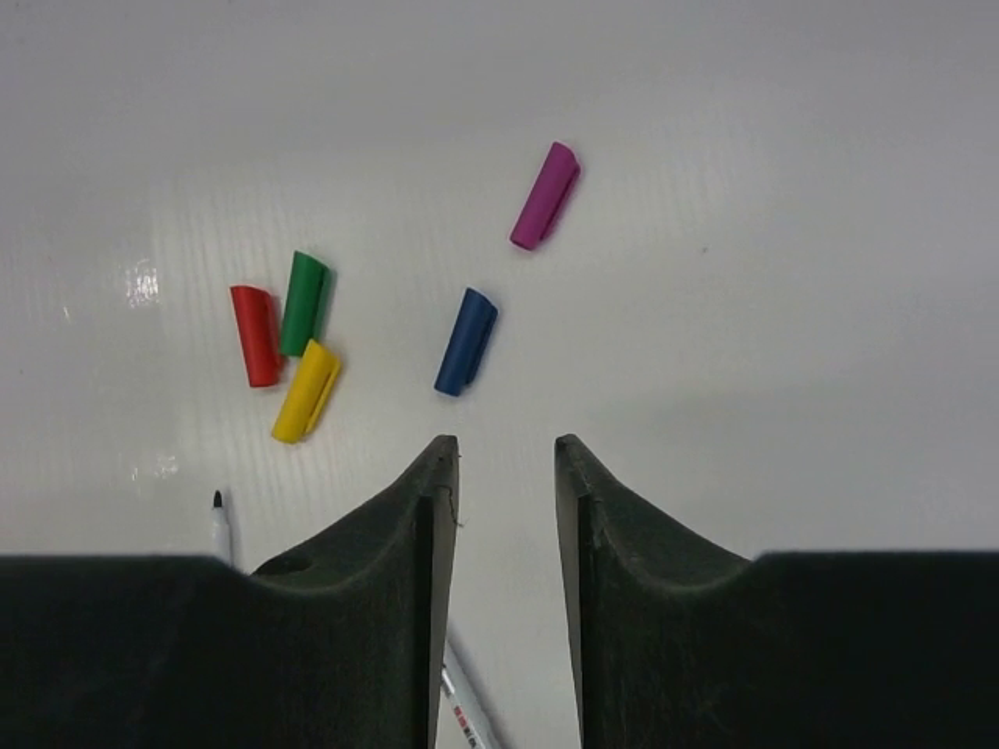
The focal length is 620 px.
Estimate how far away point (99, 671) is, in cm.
3.1
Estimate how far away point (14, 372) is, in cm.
26.1
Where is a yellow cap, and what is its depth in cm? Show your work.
Pixel: (317, 373)
Edge pixels: (288, 442), (326, 350)
Span in pixels = √((326 − 288)² + (442 − 350)²) = 100 px
Actual span ≈ 4.0 cm
Depth = focal length × actual span ÷ span in pixels = 620 × 4.0 ÷ 100 = 24.8 cm
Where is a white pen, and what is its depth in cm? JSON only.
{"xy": [456, 687], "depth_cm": 23.4}
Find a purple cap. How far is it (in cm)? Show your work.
Pixel: (559, 170)
Edge pixels: (525, 247), (569, 151)
Span in pixels = √((569 − 525)² + (247 − 151)²) = 106 px
Actual span ≈ 4.1 cm
Depth = focal length × actual span ÷ span in pixels = 620 × 4.1 ÷ 106 = 24.0 cm
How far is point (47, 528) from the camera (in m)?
0.26
